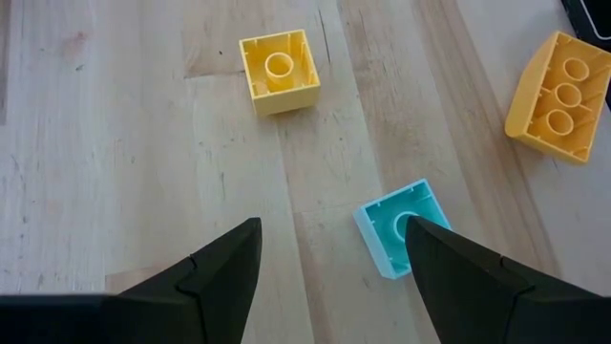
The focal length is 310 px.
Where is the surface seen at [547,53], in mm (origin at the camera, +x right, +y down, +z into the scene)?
(119, -61, 153)

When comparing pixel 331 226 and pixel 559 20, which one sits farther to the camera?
pixel 559 20

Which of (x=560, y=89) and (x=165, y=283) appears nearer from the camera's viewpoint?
(x=165, y=283)

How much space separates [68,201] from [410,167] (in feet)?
0.543

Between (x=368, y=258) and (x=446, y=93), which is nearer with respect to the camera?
(x=368, y=258)

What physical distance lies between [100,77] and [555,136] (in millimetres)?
226

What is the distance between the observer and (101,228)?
14.1 cm

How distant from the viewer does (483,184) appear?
15.8 centimetres

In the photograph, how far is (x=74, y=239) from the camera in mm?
139

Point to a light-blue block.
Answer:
[401,229]

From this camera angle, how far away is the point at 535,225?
15.5 centimetres

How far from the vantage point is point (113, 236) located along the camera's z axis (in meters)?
0.140

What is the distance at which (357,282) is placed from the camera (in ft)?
0.468

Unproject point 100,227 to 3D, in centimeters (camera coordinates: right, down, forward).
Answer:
(-9.5, 2.4, 14.1)

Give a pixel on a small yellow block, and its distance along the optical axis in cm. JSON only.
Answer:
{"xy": [278, 70], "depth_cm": 14.7}

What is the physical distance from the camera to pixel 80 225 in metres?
0.140

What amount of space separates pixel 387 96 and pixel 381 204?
0.219ft

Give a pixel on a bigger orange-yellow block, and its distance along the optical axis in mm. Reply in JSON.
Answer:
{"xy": [559, 96], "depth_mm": 152}

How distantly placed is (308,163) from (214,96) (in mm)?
61

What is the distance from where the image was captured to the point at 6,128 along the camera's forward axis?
5.88 inches
